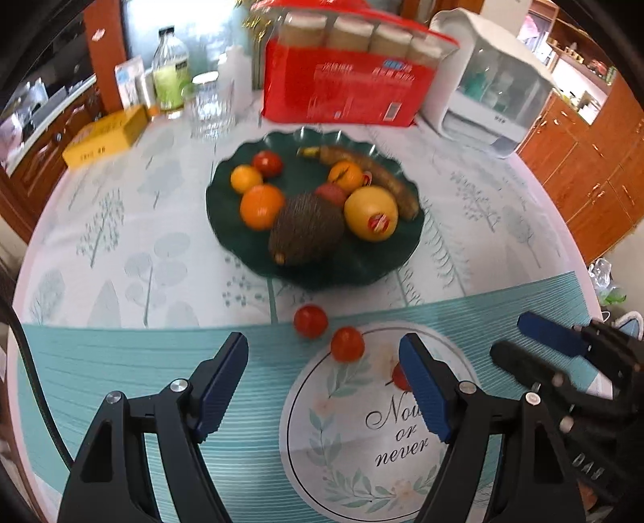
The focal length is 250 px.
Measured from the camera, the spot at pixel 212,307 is 8.2 inches away.
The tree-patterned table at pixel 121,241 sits 8.8 inches from the camera.
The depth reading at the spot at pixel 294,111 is 13.1 inches.
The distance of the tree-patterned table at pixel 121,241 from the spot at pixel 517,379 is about 15.1 inches.
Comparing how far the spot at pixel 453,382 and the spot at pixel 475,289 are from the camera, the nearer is the spot at pixel 453,382.
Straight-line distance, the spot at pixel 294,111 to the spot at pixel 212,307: 12.5 inches.
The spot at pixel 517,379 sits 3.7 inches from the camera.
